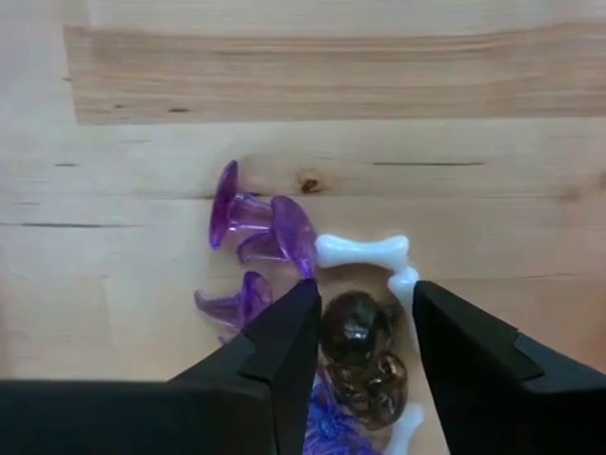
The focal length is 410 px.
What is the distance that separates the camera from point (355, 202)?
0.111 m

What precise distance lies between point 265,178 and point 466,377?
0.230 feet

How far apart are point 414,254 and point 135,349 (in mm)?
92

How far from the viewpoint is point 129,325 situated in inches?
5.15

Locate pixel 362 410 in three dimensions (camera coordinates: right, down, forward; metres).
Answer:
(0.017, 0.052, 0.116)

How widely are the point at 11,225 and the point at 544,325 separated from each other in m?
0.159

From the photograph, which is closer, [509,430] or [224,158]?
[509,430]

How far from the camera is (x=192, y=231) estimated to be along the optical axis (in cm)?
12.0

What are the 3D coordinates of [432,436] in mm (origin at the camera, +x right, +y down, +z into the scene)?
(41, 66, 124)

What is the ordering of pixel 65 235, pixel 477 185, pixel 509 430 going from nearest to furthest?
pixel 509 430
pixel 477 185
pixel 65 235

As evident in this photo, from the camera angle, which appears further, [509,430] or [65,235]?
[65,235]

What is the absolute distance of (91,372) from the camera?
13.7cm

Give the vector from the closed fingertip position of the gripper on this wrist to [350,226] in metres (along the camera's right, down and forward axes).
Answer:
(-0.006, -0.020, 0.004)

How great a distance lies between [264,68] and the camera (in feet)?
0.349

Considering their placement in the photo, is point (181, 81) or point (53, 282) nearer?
point (181, 81)

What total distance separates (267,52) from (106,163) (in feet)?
0.180

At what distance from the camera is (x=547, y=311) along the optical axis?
10.9 centimetres

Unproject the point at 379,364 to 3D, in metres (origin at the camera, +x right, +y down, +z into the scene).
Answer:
(0.021, 0.038, 0.112)

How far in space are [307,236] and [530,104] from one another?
0.067 metres

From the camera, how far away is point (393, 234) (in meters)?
0.111

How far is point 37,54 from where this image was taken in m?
0.115

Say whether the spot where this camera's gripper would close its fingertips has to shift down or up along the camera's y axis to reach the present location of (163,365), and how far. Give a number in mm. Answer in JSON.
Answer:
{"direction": "down", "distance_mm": 24}

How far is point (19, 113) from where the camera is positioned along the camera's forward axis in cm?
12.0

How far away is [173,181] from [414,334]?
8.1 centimetres

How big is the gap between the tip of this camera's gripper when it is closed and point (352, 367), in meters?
0.019

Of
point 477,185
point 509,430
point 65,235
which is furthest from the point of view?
point 65,235

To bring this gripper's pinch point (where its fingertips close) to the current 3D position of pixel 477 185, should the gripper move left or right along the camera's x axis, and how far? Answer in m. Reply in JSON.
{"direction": "right", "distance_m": 0.027}
